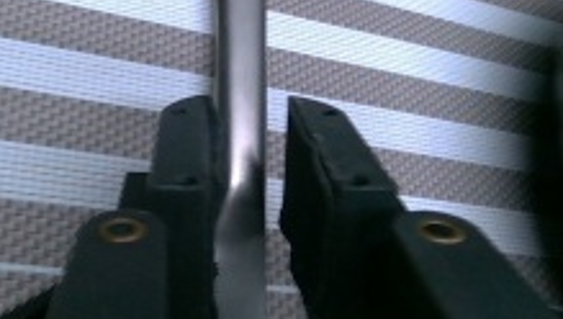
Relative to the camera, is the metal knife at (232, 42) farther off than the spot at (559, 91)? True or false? False.
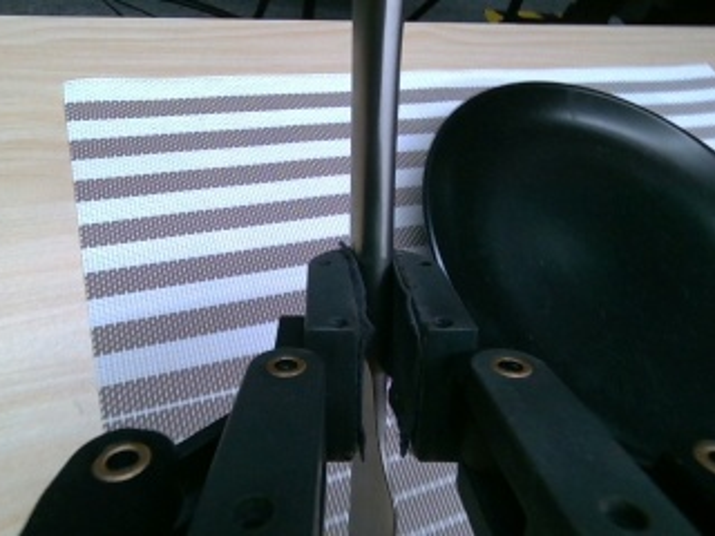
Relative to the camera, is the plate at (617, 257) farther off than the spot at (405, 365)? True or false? True.
